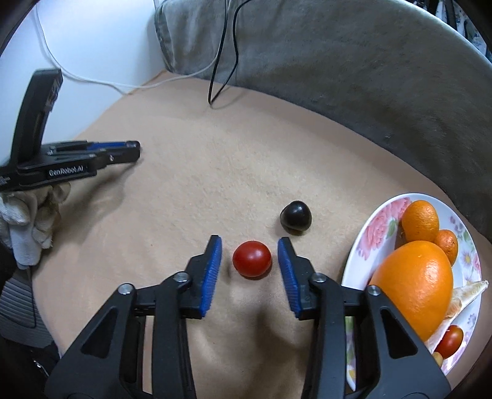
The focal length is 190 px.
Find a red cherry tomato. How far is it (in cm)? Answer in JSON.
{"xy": [252, 258], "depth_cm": 11.2}
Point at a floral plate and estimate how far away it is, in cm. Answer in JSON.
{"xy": [378, 224], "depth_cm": 11.4}
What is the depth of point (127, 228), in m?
0.147
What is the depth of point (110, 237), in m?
0.142
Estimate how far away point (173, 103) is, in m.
0.264
